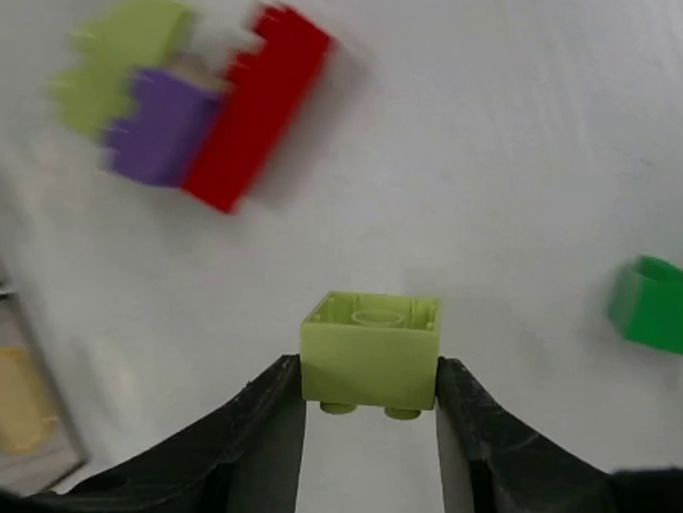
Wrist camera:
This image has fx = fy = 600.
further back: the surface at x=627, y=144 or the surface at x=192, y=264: the surface at x=192, y=264
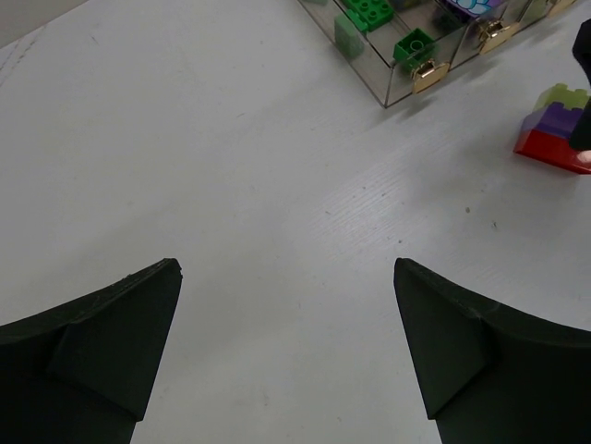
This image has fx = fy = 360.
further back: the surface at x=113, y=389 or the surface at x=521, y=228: the surface at x=521, y=228
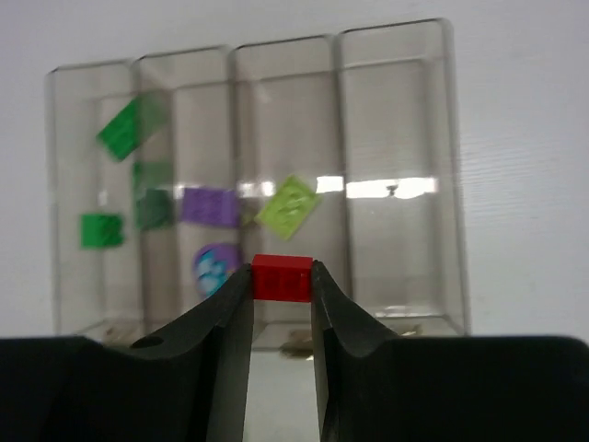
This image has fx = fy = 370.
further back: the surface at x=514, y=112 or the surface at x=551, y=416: the surface at x=514, y=112
